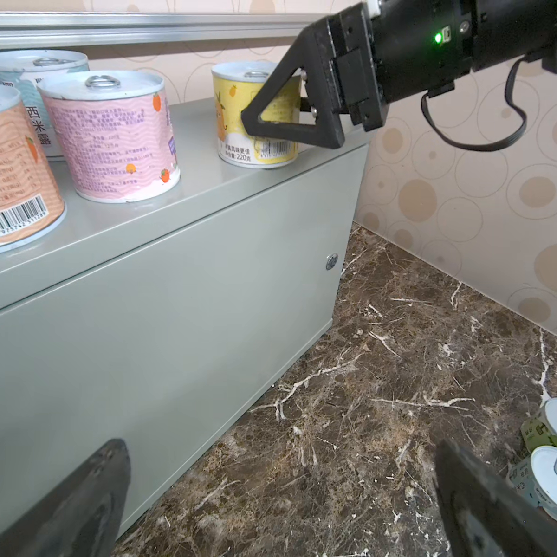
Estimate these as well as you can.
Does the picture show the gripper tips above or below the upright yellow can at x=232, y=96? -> below
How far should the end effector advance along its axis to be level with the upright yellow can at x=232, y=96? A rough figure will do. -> approx. 8 inches
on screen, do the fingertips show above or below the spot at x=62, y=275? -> below
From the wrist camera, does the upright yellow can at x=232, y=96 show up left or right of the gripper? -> left
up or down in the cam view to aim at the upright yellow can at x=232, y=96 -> up
